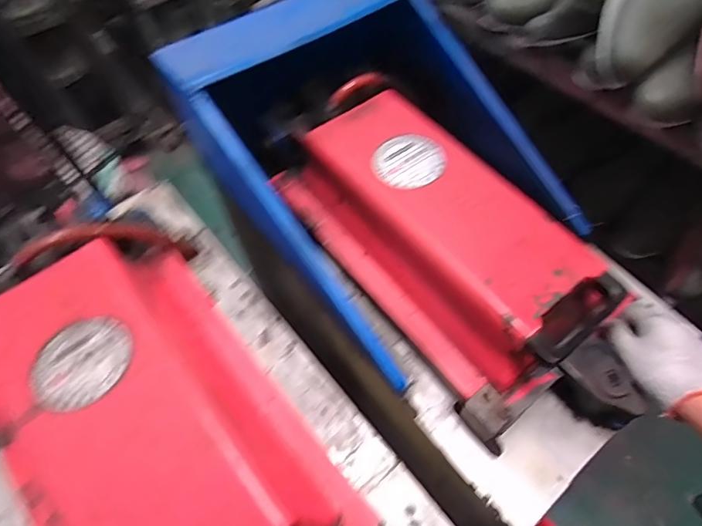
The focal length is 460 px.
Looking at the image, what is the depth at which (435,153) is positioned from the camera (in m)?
0.647

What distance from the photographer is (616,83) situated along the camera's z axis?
1.882ft

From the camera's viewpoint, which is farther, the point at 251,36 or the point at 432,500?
the point at 251,36

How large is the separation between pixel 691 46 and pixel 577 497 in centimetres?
132.1

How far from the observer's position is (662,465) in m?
1.272

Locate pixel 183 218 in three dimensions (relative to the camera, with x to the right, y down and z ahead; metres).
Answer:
(-0.275, -0.074, 0.792)

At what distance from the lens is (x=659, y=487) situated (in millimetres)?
1271

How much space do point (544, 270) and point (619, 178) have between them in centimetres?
51.4

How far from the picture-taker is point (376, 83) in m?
0.744

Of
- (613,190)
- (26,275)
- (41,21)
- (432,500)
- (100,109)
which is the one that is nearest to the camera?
(432,500)

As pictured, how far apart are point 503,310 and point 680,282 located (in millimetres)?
406

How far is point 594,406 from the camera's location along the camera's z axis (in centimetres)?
55.0

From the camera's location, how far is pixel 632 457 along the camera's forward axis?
4.307 ft

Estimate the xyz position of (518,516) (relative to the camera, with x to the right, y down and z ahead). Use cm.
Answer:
(19.8, 29.9, 52.8)

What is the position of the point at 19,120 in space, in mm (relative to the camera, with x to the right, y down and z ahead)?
(-946, -410, 1412)

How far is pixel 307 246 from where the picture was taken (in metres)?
0.603

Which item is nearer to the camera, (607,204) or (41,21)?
(607,204)

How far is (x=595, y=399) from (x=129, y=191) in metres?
1.824

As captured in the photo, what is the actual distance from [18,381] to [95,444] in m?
0.125

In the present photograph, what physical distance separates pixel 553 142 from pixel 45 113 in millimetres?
1736

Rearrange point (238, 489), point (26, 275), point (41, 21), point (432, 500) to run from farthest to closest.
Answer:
1. point (41, 21)
2. point (26, 275)
3. point (432, 500)
4. point (238, 489)

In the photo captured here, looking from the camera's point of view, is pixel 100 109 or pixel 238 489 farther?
pixel 100 109

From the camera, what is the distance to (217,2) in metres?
1.896
